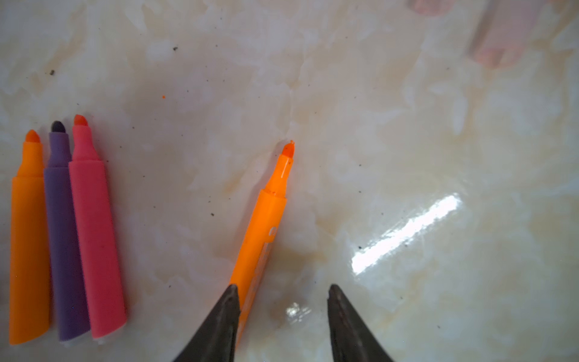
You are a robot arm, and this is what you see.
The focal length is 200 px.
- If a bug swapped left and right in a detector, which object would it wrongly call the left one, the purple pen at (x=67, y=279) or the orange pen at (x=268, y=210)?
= the orange pen
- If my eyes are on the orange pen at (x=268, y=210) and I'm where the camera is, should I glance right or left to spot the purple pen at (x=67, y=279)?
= left
